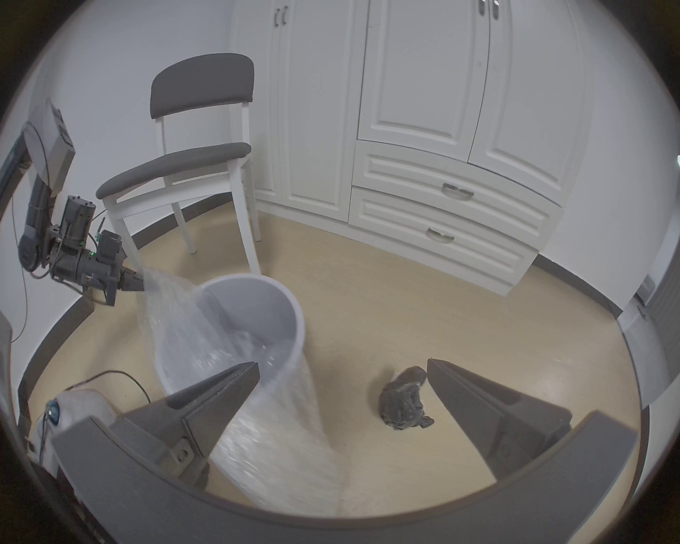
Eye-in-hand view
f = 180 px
**Question:** Identify whichever of the point at (392,382) and the point at (440,166) lies farther from the camera.
**Answer:** point at (440,166)

**Question:** how far away is the point at (451,397) from the point at (392,382)
I need it in cm. Digits only.
**Answer:** 28.6

**Question:** Give the 3D distance separating the point at (426,323) and the point at (290,278). I need it in cm. Digits only.
**Answer:** 48.7

**Question:** Find the distance between the point at (426,323) and the camera. I need it in cm. Digits only.
**Answer:** 54.1

**Question:** From where the camera sits, does the point at (451,397) lie nearer than the point at (426,128)? Yes or no?
**Answer:** Yes

**Question:** How far away does the point at (290,278) sit from the point where this was shot? I need it in cm. Digits only.
**Answer:** 65.3

**Question:** I want to know how far the point at (411,283) is from the point at (426,128). I need it in cm. Digits only.
**Answer:** 55.2

